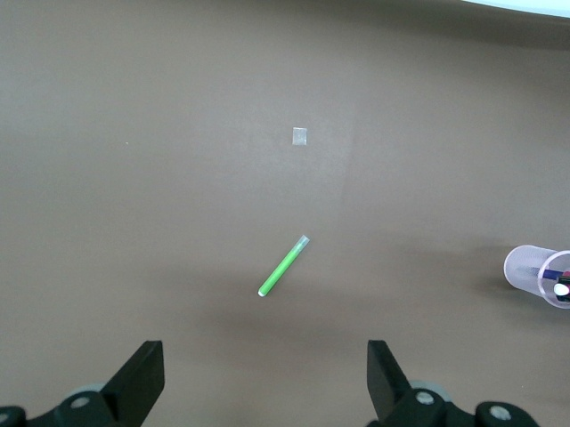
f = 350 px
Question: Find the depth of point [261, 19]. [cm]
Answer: In this image, the depth of point [261, 19] is roughly 58.7 centimetres.

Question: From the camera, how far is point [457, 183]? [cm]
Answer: The distance between the lens and point [457, 183] is 60.7 centimetres.

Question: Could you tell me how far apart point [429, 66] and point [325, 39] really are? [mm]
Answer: Going straight from point [429, 66] to point [325, 39] covers 186 millimetres.

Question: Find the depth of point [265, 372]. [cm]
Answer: In this image, the depth of point [265, 372] is roughly 62.6 centimetres.

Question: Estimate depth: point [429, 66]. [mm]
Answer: From where the picture was taken, point [429, 66] is about 594 millimetres away.

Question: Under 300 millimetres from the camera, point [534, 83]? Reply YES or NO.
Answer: NO

